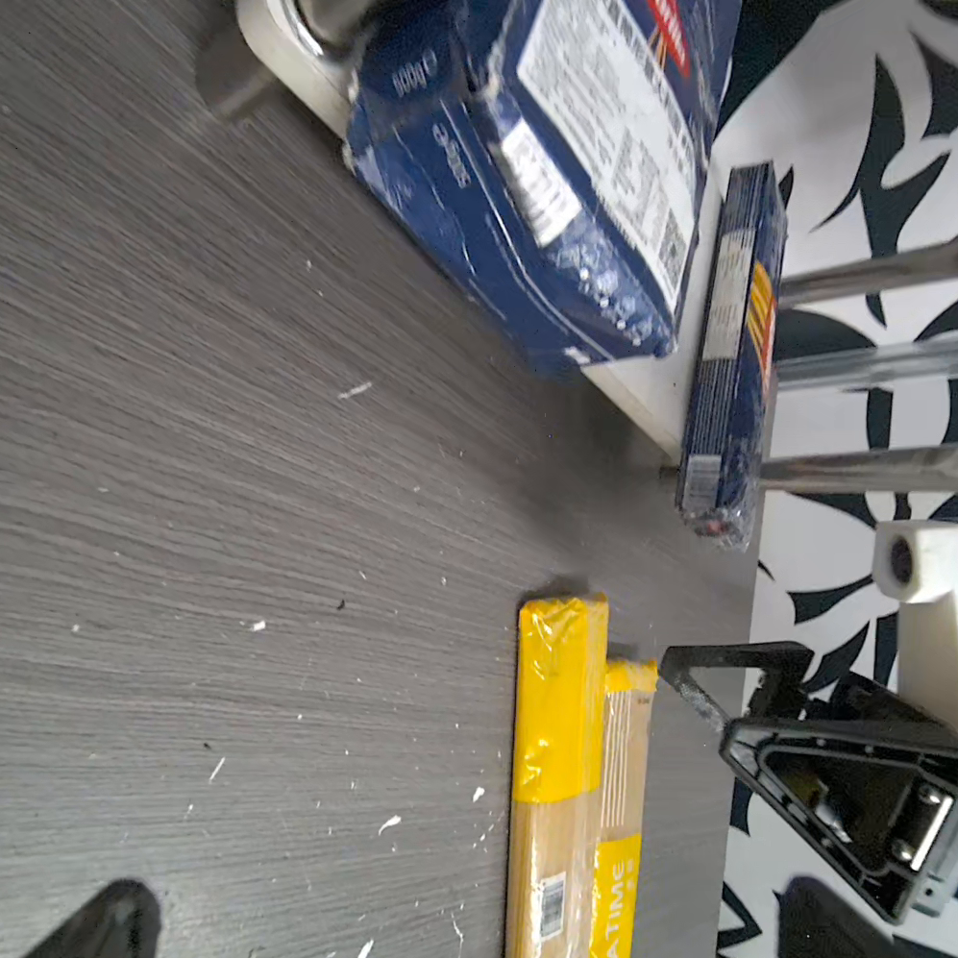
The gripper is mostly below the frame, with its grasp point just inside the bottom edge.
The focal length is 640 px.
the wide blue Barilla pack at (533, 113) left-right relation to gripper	right
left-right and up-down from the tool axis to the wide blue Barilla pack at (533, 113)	right 0.025 meters and up 0.112 meters
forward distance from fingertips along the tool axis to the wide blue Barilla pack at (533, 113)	0.169 meters
